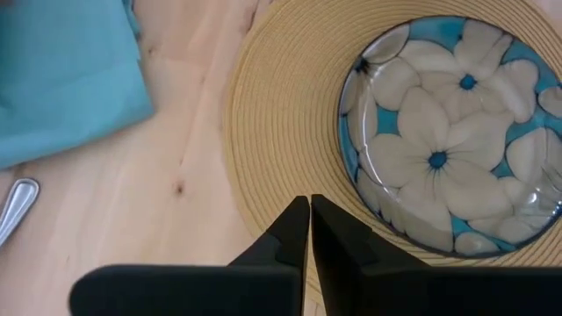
Where along the depth axis is the bowl seen at (x=439, y=132), counting from the camera? No need to be exact.
26 cm or so.
Pixel (x=211, y=20): less than 10 cm from camera? (yes/no)
no
Ranking pixel (x=135, y=201) and pixel (x=294, y=228) by distance from the camera, which comes out farther?
Farther: pixel (x=135, y=201)
i need the depth for pixel (x=510, y=137)
No need to be exact.
Pixel (x=510, y=137) sits about 27 cm away.
Estimate how far from the lens pixel (x=83, y=209) is. No need to be exact.
I'd say 24 cm.
is pixel (x=435, y=200) closer than 10 cm to the camera
(yes/no)
no
Determine whether pixel (x=513, y=92) is positioned at a distance of less than 20 cm from the camera. (yes/no)
no
